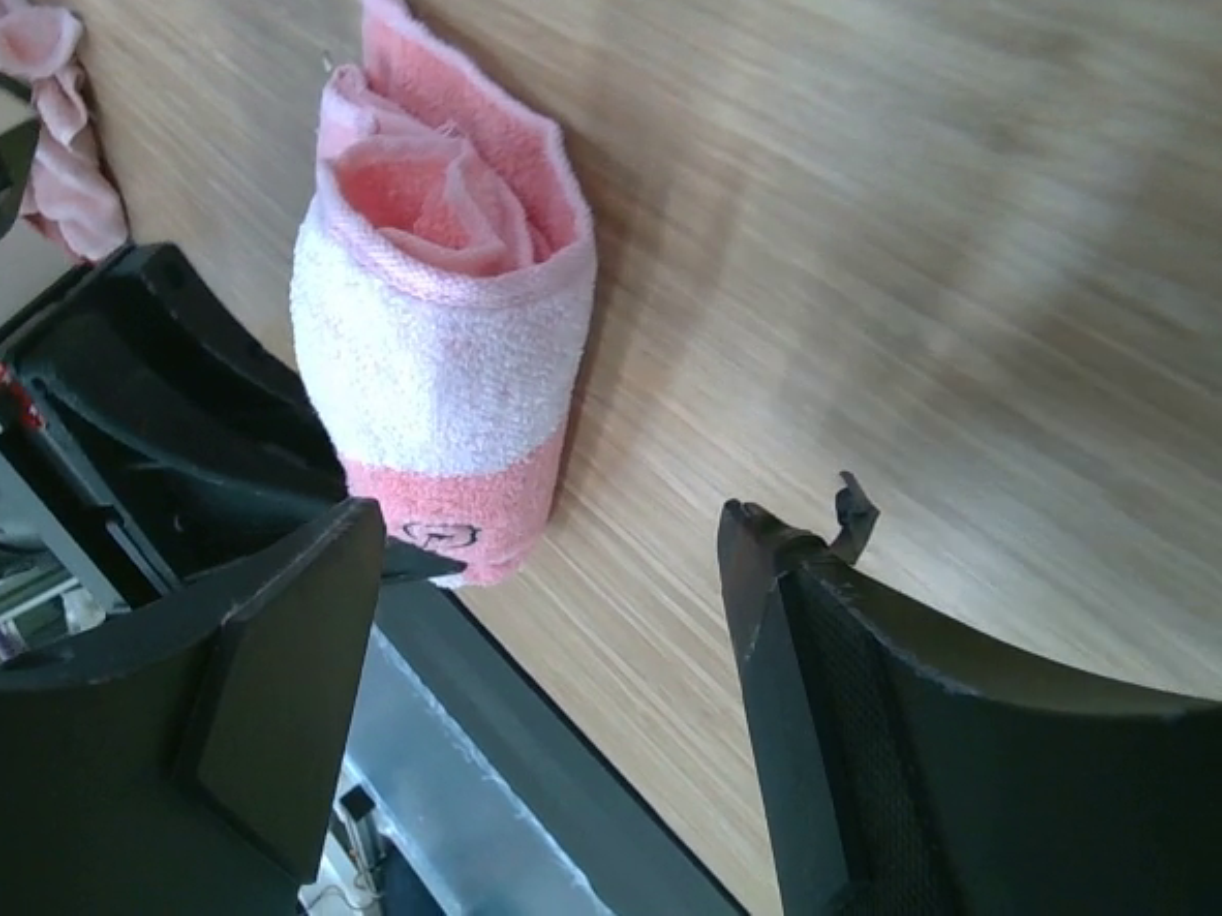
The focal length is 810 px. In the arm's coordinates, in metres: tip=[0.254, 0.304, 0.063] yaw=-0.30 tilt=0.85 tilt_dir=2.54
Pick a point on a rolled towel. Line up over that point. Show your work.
Rolled towel: at (447, 369)
Going straight down, the gripper lands at: (723, 407)
Gap right in the image ≈ -0.039 m
Gap up in the image ≈ 0.011 m
Image right, in the arm's axes = (cos(yaw), sin(yaw)) = (cos(-0.30), sin(-0.30)) = (0.955, -0.296)
Image up, in the arm's axes = (-sin(yaw), cos(yaw)) = (0.296, 0.955)
Move = gap right * image right + gap up * image up = -0.039 * (0.955, -0.296) + 0.011 * (0.296, 0.955) = (-0.034, 0.022) m
Target = tip + move = (0.254, 0.304) + (-0.034, 0.022) = (0.220, 0.326) m
Distance to move = sqrt((-0.034)^2 + 0.022^2) = 0.040 m
Lined up already (within 0.02 m)? 0.040 >= 0.02, so no
